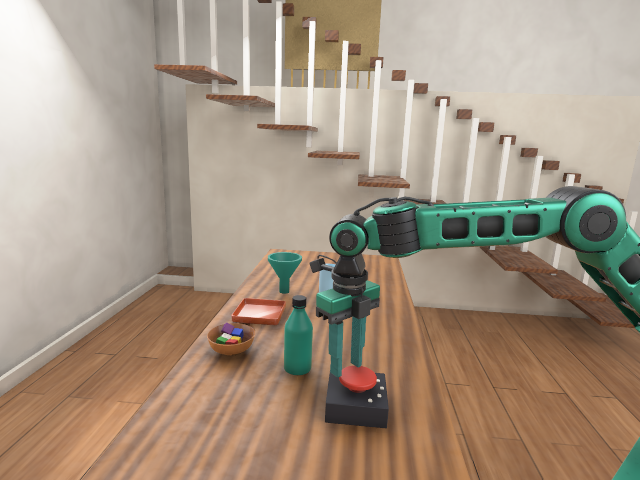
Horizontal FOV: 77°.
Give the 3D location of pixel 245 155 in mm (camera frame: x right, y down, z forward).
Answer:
(-626, -710, 3398)

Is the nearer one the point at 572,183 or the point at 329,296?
the point at 329,296

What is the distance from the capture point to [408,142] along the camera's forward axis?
309.4 centimetres

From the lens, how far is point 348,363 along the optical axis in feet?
3.266

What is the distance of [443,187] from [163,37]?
9.710 ft

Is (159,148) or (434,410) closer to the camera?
(434,410)

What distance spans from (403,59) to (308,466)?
3.712 m

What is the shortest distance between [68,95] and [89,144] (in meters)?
0.369

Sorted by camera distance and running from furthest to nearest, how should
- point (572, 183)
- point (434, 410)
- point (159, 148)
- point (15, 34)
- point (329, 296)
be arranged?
point (159, 148)
point (572, 183)
point (15, 34)
point (434, 410)
point (329, 296)

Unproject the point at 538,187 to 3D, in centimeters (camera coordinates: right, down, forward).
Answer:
(174.9, -42.0, 323.5)

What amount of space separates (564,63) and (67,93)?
4.004 m

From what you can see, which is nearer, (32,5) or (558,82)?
(32,5)

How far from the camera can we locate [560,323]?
131.58 inches

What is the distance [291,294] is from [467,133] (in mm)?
2408

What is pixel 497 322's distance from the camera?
3.316m

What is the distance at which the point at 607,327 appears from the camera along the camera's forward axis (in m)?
3.300

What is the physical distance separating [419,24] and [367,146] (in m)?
1.308

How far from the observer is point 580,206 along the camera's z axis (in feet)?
2.177

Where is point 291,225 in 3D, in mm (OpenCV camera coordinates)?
(-247, -126, 3506)

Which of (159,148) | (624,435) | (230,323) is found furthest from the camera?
(159,148)

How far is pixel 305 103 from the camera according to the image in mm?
3251

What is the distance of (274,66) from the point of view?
12.500 ft

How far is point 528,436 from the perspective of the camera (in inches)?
79.95
